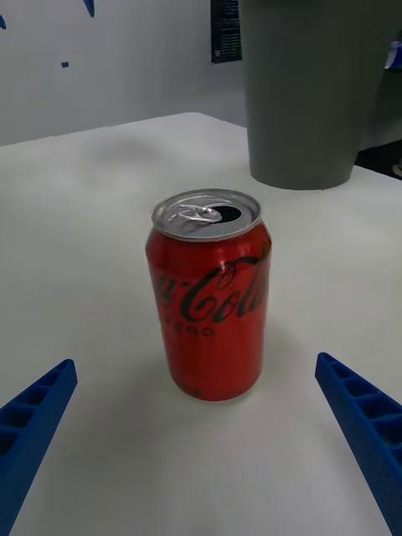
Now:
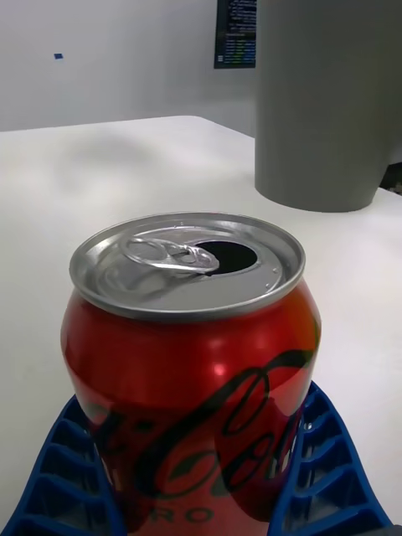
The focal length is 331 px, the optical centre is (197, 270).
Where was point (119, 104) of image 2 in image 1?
[123, 104]
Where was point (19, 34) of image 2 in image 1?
[28, 47]
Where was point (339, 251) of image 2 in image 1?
[317, 220]
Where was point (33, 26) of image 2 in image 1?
[40, 38]
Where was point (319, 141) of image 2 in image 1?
[298, 132]
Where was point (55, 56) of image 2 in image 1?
[62, 65]
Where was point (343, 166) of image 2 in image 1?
[320, 150]
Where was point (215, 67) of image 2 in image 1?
[212, 62]
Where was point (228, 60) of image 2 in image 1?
[224, 54]
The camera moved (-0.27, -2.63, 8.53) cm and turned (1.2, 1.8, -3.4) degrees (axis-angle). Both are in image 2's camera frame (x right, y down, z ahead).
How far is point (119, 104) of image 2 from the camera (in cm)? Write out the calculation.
Match in image 1: (123, 104)
Lens distortion: small
Corrected for the turn = (123, 104) rotated by (-1.2, -1.8, 3.4) degrees = (123, 107)
Parallax in x = 123 - 119 = 4 px, too small to triangulate
Depth by eye ~ 148.3 cm
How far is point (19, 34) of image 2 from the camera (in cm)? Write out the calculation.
Match in image 1: (28, 47)
Lens distortion: too large to triangulate
Depth by eye ~ 120.0 cm
